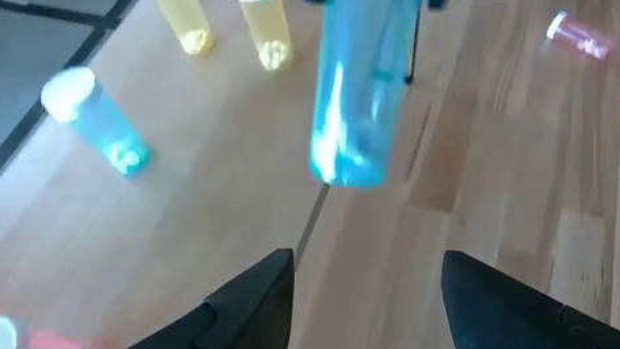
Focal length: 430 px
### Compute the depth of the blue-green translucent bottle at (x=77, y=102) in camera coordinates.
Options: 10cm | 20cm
20cm

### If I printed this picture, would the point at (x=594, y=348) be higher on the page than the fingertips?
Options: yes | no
no

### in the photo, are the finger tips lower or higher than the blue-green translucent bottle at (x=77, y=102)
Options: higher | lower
lower

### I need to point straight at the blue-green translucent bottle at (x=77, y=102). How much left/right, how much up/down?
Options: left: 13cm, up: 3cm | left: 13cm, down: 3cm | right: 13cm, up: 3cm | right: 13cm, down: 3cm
left: 13cm, up: 3cm

